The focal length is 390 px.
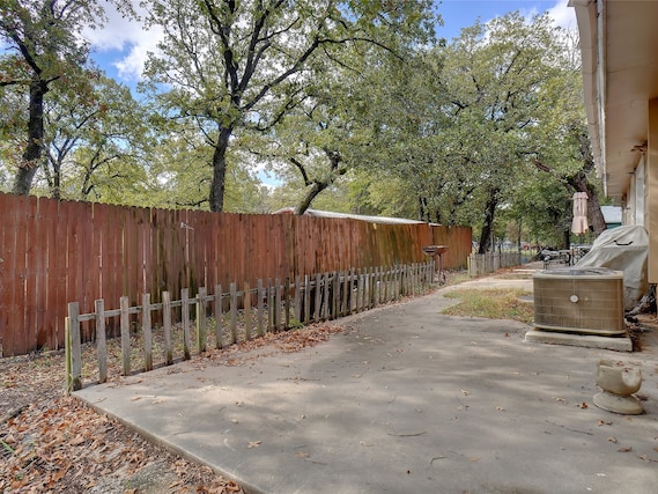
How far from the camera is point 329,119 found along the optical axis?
13.6 metres

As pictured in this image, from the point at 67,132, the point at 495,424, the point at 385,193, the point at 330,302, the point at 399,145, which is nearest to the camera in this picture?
the point at 495,424

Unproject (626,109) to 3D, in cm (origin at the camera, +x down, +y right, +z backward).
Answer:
(-180, 390, -500)

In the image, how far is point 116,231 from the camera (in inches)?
222

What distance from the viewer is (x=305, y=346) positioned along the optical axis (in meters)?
5.11

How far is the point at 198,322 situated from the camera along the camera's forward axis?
473 centimetres

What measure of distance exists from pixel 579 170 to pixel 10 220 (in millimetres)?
18012

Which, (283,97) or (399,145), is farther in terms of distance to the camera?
(399,145)

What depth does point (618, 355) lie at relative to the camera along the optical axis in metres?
4.16

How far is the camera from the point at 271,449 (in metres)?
2.44

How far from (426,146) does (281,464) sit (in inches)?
560

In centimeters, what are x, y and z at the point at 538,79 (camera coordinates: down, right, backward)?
(-791, 989, -1813)

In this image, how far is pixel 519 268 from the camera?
62.7ft

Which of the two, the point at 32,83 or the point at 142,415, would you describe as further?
the point at 32,83

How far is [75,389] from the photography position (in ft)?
12.0

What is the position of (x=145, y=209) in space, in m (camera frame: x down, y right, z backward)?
(-0.56, -2.78, -6.01)

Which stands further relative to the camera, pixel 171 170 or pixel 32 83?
pixel 171 170

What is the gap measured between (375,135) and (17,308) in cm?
1014

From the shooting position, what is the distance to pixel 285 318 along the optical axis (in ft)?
21.6

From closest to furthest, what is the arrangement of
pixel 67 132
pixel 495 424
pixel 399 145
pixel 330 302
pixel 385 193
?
pixel 495 424 → pixel 330 302 → pixel 67 132 → pixel 399 145 → pixel 385 193

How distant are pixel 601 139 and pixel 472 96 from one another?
1460cm

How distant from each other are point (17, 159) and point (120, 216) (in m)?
4.78

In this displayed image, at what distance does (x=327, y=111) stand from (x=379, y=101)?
151 centimetres
